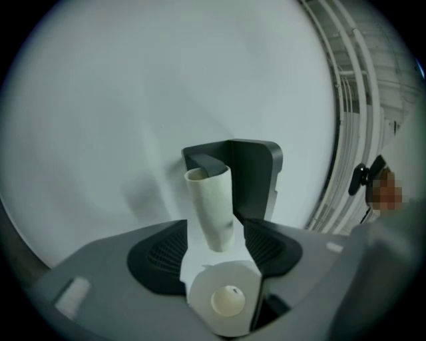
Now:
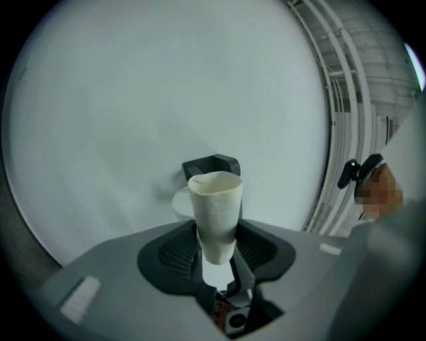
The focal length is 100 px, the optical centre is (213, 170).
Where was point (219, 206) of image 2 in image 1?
moved
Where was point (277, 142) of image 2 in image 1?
[303, 123]
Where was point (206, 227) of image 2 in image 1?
on the gripper
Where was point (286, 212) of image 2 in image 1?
[301, 210]
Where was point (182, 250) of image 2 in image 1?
on the gripper
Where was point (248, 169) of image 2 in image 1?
hidden
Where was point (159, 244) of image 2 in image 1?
on the gripper
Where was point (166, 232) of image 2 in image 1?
on the gripper
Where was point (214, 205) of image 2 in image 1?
moved
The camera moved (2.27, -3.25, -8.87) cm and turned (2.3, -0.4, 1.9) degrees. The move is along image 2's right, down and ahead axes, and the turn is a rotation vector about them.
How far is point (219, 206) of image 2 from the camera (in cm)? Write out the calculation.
In image 1: it moved, so can't triangulate
Depth by eye ≈ 6.9 cm
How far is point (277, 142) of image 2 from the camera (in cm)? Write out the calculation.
In image 1: (303, 123)
Lens distortion: too large to triangulate
Depth by eye ≈ 29.0 cm
